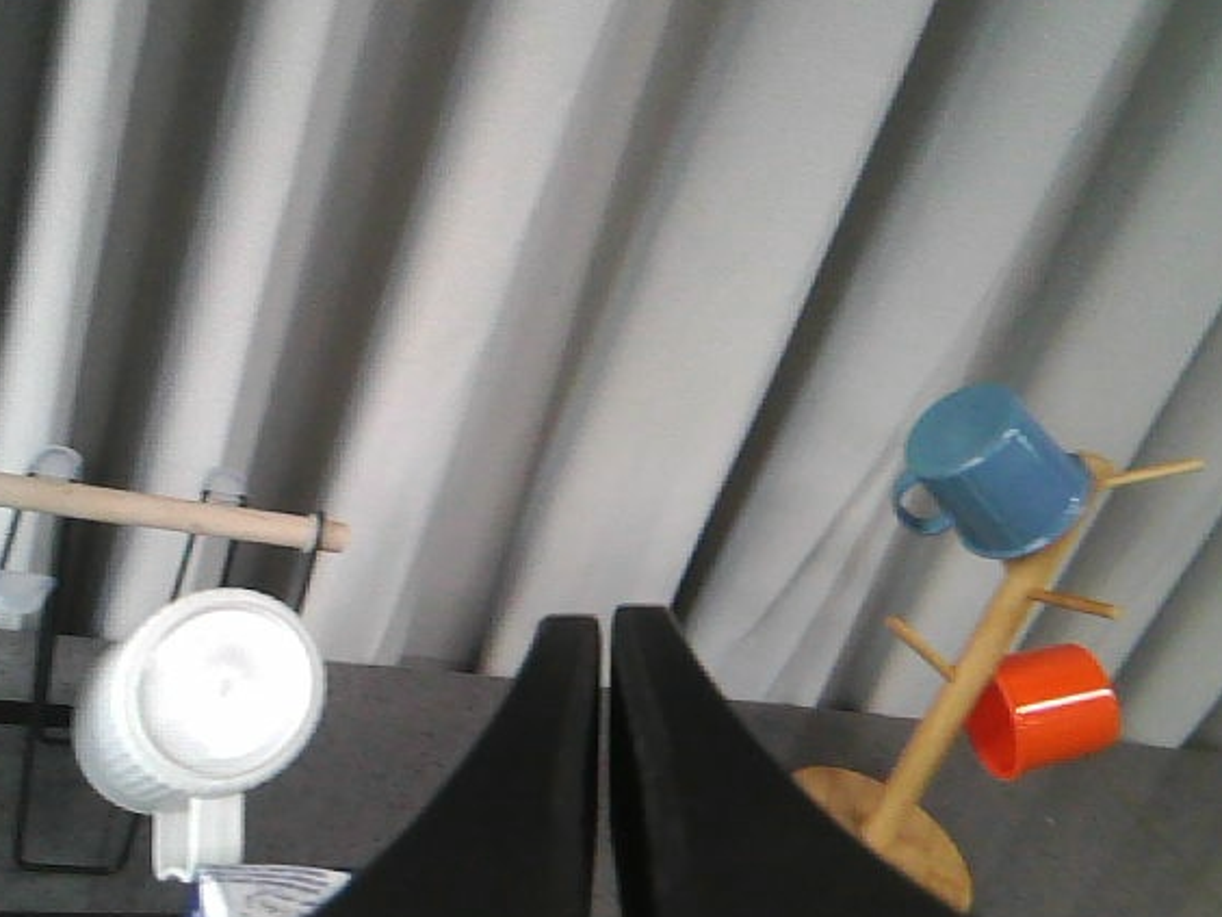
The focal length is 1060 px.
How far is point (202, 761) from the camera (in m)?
0.377
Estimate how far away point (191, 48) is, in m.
0.494
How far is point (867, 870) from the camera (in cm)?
6.7
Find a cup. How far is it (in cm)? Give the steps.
Location: (1002, 480)
Opposite edges: (919, 420), (1047, 544)
Span in the image = sqrt((1047 - 919)^2 + (544 - 420)^2) = 178 px
Real span ≈ 9.2 cm
Depth = focal length * real span / span in the image = 1060 * 9.2 / 178 = 54.8 cm
